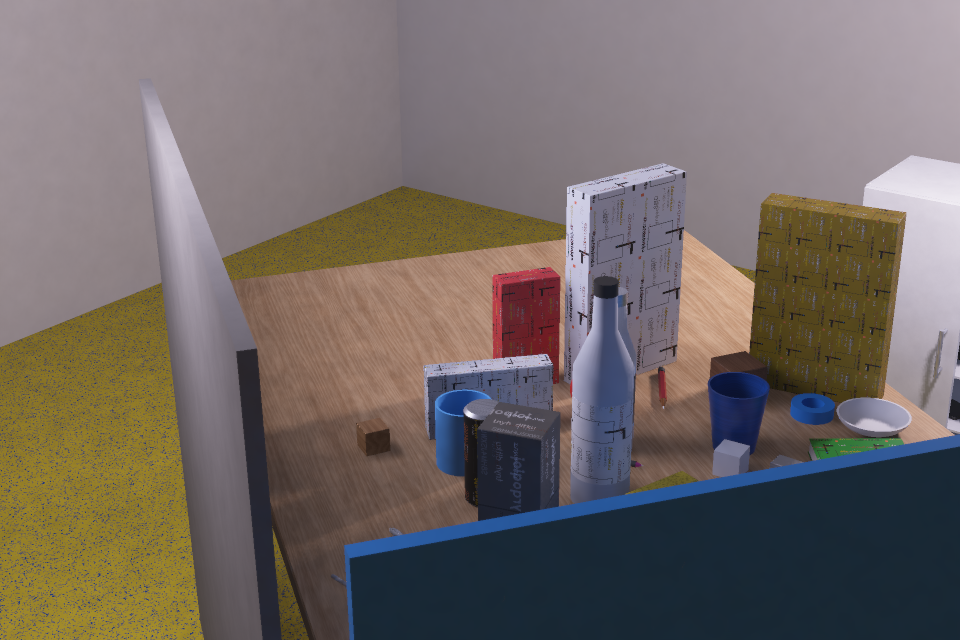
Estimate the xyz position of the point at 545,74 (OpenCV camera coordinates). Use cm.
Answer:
(22.3, -83.5, 462.3)

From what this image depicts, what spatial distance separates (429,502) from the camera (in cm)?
174.5

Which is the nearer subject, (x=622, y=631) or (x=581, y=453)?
(x=622, y=631)

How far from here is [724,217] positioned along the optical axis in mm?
4382

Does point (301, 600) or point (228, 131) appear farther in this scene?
point (228, 131)

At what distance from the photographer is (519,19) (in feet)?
15.133

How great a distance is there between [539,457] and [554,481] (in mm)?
77

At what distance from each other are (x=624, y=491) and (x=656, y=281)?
16.52 inches

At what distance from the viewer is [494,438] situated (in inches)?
58.20

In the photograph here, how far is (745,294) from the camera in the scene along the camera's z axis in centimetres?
235.7

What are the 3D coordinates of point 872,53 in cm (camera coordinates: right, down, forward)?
(112.7, -76.5, 390.2)

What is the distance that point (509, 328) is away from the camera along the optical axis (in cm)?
198.5

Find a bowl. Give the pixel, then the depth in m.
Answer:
(873, 416), 1.936 m

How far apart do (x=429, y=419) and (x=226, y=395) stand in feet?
1.559

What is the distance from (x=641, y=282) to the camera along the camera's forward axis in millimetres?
2012

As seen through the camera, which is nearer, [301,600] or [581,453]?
[301,600]

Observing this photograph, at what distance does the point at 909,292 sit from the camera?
304.8 cm

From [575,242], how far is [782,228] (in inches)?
11.55
